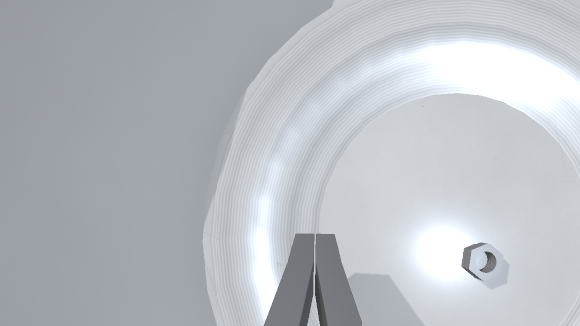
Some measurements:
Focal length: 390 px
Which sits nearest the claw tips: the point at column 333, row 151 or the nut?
point at column 333, row 151

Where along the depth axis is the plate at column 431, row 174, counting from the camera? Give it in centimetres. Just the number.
19.4

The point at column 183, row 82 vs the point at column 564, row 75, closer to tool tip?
point at column 183, row 82

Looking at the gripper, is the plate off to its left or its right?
right

